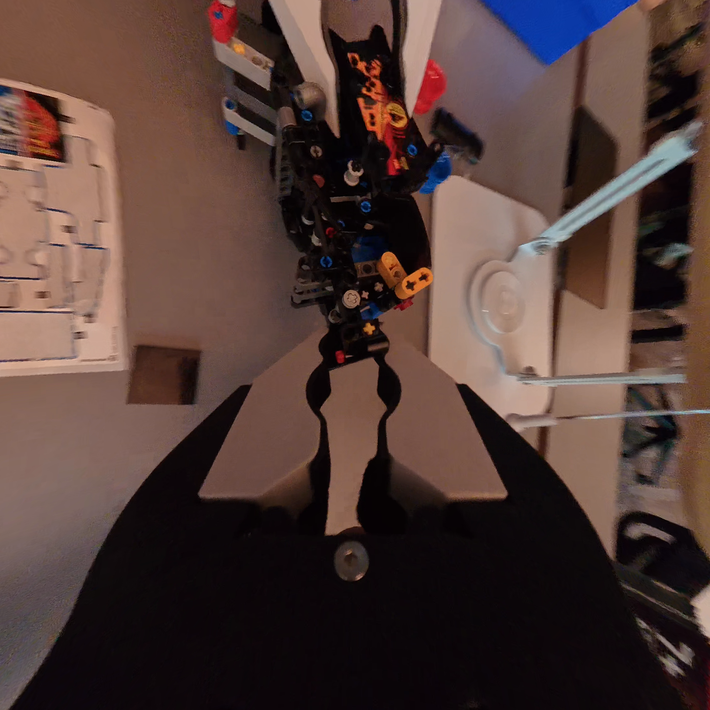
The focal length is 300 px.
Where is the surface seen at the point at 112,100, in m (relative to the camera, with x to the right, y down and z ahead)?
(-0.136, -0.143, 0.167)

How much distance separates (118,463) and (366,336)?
154 millimetres

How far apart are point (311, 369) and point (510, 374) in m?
0.25

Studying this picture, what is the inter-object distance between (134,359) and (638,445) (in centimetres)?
236.8

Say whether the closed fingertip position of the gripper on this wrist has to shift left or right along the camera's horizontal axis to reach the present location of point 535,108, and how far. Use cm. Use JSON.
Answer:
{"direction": "right", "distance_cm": 20.6}

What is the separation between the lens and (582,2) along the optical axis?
291mm

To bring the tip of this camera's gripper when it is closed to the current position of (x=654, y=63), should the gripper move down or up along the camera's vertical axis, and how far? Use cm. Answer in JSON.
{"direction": "up", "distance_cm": 178.3}

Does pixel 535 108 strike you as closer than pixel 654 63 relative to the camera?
Yes

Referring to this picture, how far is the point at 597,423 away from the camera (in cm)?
37.5

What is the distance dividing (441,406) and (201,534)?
0.06 m

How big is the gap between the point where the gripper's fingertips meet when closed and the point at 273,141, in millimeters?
119

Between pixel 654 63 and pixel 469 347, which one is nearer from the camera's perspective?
pixel 469 347

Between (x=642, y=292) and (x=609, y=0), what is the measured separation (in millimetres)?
1787

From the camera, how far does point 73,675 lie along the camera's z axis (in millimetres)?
41

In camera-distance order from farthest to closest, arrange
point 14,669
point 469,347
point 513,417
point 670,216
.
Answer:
1. point 670,216
2. point 469,347
3. point 513,417
4. point 14,669

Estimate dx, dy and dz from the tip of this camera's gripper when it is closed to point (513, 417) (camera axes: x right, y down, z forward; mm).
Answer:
(131, 67, 96)

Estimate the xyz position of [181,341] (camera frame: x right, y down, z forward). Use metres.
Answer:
(-0.103, -0.008, 0.176)

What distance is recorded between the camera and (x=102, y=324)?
159 millimetres

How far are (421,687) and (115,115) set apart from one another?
0.26m

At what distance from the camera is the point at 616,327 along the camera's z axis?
0.41 m

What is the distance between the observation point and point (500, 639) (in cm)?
4.1

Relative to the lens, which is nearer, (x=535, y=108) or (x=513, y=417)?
(x=513, y=417)

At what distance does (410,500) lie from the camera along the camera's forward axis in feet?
0.23

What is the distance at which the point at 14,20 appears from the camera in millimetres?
150

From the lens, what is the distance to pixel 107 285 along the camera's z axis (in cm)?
16.1

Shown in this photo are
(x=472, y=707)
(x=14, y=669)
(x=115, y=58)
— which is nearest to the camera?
(x=472, y=707)

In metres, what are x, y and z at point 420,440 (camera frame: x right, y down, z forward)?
(0.017, 0.022, 0.076)
